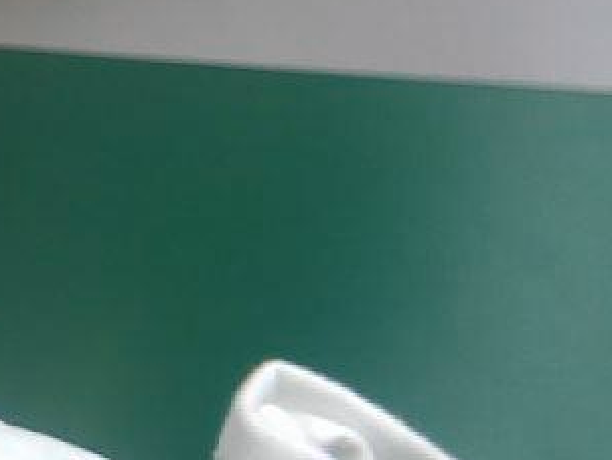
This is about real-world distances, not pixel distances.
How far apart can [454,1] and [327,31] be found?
280 mm

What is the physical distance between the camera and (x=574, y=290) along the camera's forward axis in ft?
2.148

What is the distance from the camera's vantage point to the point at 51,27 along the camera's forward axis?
7.827 feet

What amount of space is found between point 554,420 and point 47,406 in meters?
0.314

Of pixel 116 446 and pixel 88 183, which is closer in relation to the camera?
pixel 116 446

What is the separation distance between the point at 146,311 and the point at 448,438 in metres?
0.224

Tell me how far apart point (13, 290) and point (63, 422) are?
130mm

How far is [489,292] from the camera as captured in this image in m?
0.661

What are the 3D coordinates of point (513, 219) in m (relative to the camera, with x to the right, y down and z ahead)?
(0.142, -0.006, 0.703)

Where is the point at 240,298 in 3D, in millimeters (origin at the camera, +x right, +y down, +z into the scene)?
(-45, 47, 682)

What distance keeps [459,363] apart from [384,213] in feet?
0.463

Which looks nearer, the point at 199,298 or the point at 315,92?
the point at 199,298

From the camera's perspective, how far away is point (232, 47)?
2225 millimetres

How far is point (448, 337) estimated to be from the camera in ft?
2.101

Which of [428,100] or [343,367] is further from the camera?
[428,100]

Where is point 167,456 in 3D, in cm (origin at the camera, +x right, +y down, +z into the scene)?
(-8.4, 13.8, 59.9)

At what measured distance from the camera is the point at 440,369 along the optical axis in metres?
0.624

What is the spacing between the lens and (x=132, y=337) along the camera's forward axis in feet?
2.191

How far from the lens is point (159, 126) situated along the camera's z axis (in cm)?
82.3

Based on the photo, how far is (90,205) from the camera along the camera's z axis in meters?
0.765

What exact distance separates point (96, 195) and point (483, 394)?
1.118ft
